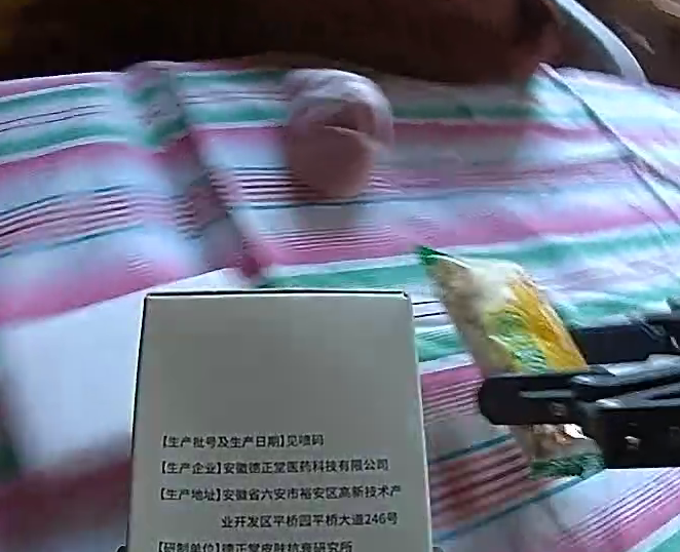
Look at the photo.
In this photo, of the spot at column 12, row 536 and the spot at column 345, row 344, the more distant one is the spot at column 12, row 536.
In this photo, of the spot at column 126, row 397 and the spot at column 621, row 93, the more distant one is the spot at column 621, row 93.
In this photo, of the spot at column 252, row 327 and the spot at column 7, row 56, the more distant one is the spot at column 7, row 56.
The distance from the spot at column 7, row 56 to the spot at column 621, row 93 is 65.5 cm.
